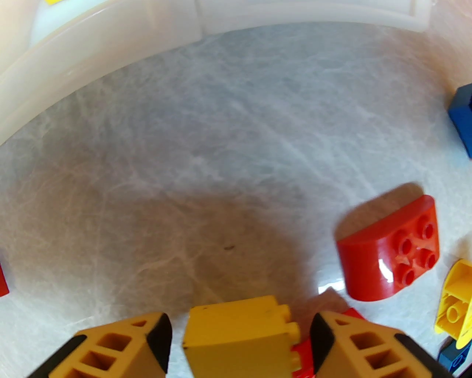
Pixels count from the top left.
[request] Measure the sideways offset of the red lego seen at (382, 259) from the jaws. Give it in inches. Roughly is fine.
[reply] 3 in to the right, approximately.
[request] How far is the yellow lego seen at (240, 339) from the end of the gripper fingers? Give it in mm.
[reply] About 23 mm straight-line.
